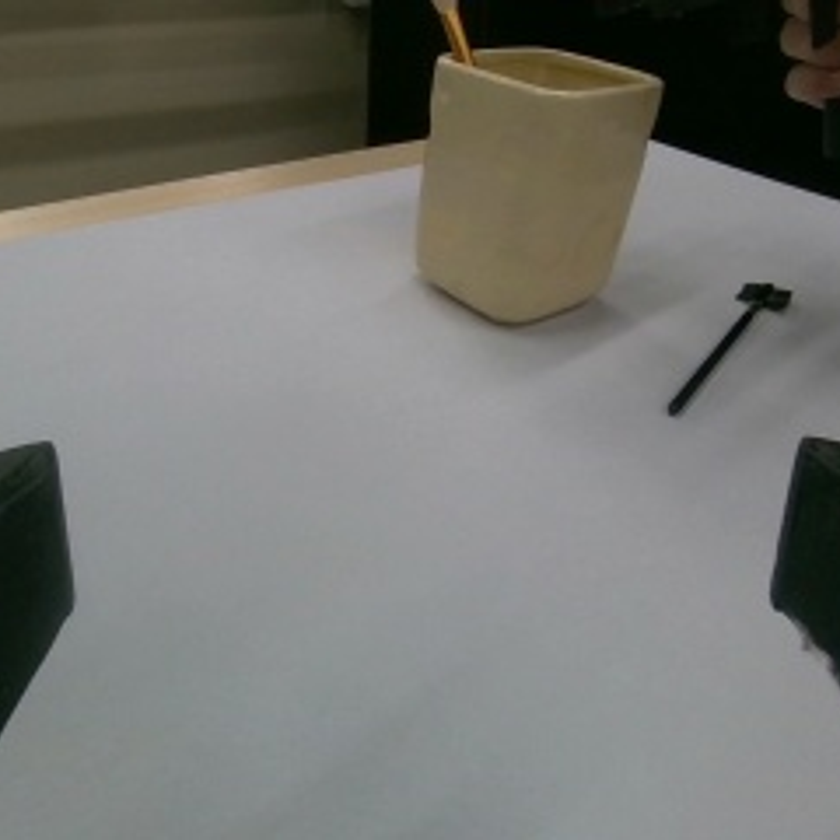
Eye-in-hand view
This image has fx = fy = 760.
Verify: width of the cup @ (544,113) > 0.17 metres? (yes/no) no
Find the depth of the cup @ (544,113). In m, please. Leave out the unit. 0.308
